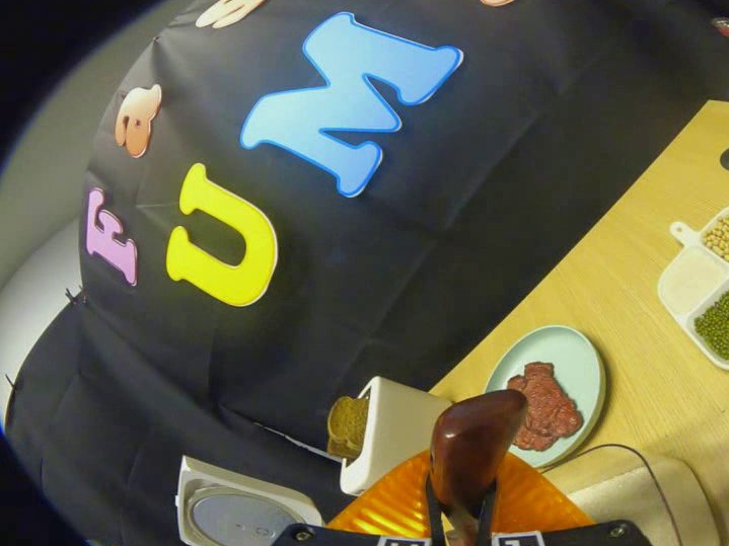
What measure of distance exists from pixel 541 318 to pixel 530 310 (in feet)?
0.135

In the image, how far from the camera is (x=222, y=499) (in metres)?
0.342

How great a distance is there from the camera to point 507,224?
1.684ft

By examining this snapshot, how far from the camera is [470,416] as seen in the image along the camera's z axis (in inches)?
3.11

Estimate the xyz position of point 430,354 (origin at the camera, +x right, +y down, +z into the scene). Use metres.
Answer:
(0.142, 0.203, 0.691)

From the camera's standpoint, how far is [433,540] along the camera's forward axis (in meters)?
0.058

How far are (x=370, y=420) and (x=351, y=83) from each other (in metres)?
0.614

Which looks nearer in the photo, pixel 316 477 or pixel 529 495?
pixel 529 495

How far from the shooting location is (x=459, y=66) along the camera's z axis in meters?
0.412

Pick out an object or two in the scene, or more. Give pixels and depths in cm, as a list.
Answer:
- mint-green round plate (580,376): 29.4 cm
- wooden spoon (469,440): 7.6 cm

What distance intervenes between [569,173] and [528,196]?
0.274 ft

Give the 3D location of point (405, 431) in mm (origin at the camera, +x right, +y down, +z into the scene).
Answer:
(48, 265, 433)

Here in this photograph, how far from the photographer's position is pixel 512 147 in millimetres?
450

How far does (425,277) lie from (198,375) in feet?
2.670

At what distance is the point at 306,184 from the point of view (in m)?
0.588

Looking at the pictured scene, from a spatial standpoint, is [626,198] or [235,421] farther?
[235,421]

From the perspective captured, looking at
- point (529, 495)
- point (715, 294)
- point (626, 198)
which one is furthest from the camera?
point (626, 198)

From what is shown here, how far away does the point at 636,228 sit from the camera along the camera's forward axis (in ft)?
1.067
